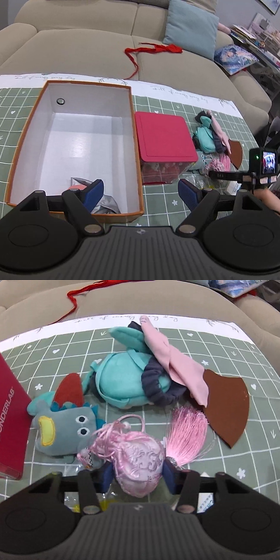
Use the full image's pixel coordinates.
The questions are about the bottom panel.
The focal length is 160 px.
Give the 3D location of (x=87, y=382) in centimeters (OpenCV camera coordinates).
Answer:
(-7.1, -5.1, 20.9)

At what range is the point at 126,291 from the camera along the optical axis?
1.508 ft

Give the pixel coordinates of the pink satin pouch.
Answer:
[139,465]

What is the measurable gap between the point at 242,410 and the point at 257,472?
94 millimetres

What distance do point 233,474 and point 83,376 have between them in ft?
0.83

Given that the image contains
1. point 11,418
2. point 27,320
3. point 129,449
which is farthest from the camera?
point 27,320

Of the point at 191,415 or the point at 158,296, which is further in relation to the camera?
the point at 158,296

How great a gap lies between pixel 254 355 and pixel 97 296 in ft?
1.80

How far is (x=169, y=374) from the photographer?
186 millimetres

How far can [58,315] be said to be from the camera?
1.336ft

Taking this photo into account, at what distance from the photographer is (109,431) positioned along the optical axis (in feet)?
0.42

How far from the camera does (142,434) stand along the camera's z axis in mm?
135

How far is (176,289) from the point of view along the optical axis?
50.2cm

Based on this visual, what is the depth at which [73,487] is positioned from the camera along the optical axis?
7.9cm

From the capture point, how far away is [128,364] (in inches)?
8.09

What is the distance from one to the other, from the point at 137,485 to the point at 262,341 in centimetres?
69.5

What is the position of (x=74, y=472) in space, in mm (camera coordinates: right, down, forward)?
(-73, 58, 163)

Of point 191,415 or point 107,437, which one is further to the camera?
point 191,415

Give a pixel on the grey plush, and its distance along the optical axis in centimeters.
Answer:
(64, 431), 15.2 centimeters
